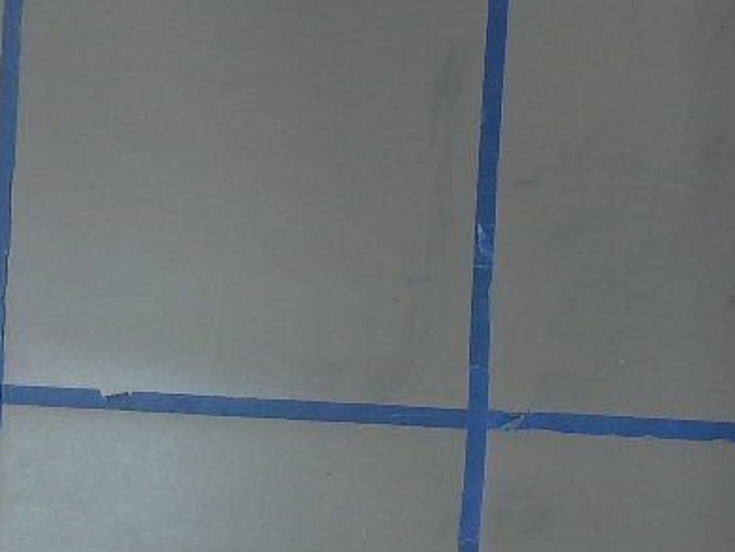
the point at (372, 447) distance from viewpoint: 18 inches
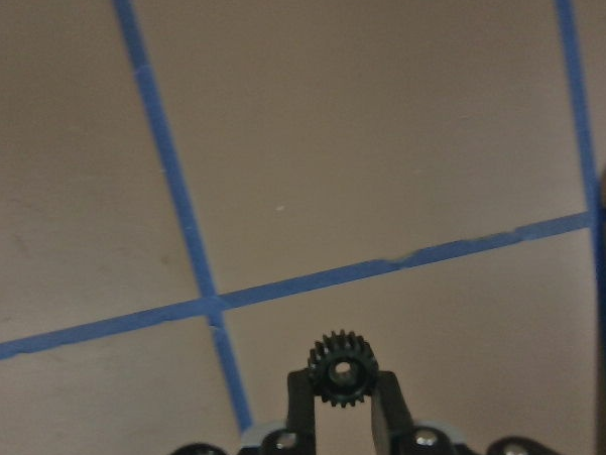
the point at (381, 349) distance from viewpoint: 12 inches
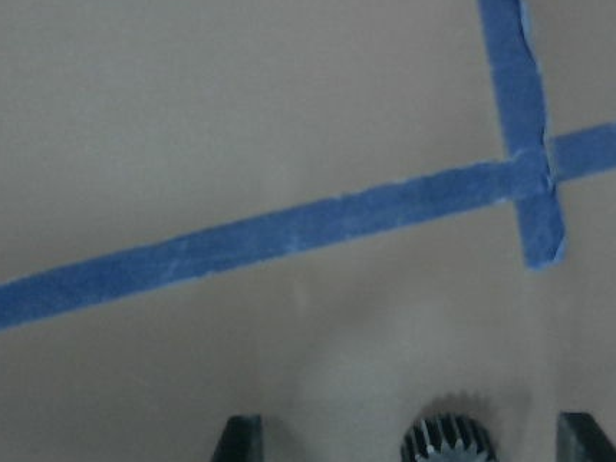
the point at (214, 280) distance from viewpoint: 6 inches
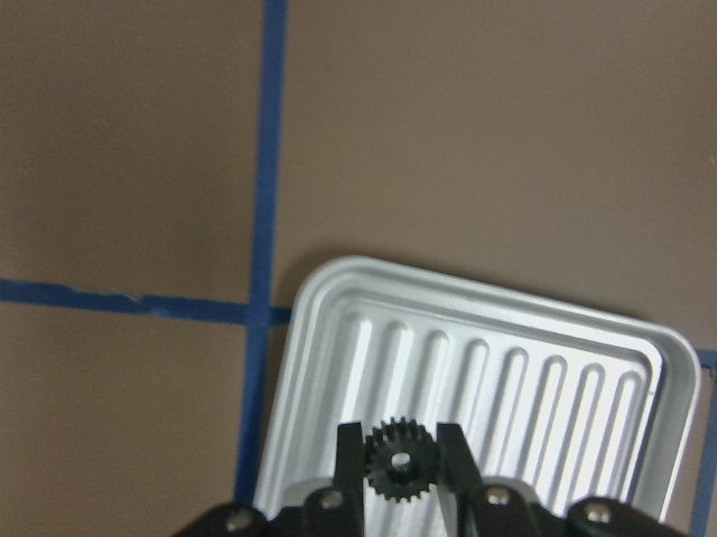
the point at (148, 149) distance from viewpoint: 9 inches
